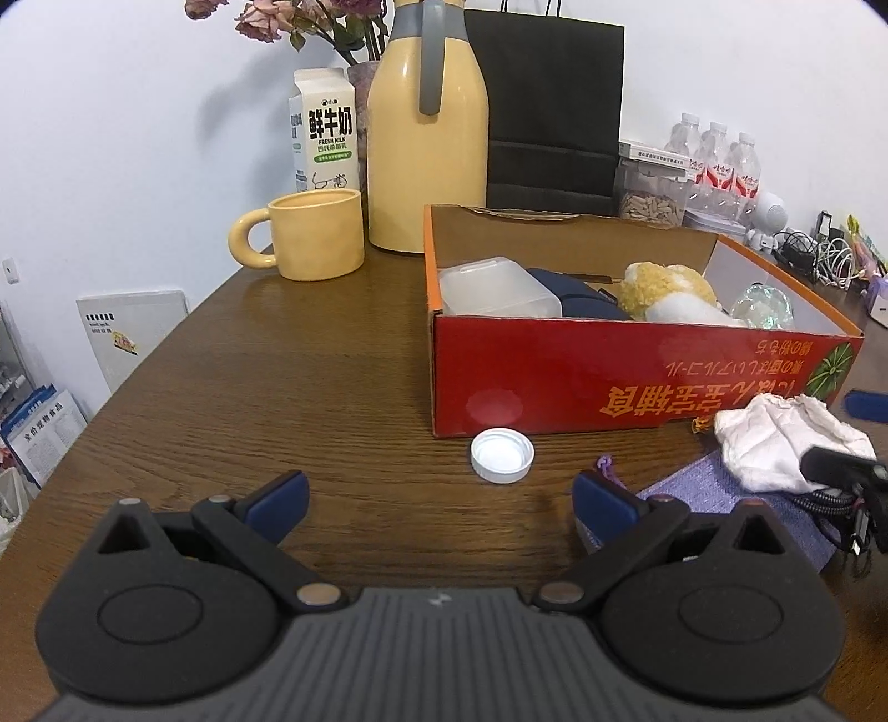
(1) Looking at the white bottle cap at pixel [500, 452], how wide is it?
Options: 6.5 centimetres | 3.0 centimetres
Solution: 3.0 centimetres
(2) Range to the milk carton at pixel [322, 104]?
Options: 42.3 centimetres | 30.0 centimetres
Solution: 42.3 centimetres
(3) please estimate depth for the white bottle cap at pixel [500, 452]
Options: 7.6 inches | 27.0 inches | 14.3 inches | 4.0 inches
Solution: 7.6 inches
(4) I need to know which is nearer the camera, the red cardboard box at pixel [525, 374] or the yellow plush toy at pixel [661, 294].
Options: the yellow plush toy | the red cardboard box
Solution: the red cardboard box
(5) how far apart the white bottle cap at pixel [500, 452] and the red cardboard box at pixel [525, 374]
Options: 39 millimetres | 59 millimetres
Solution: 39 millimetres
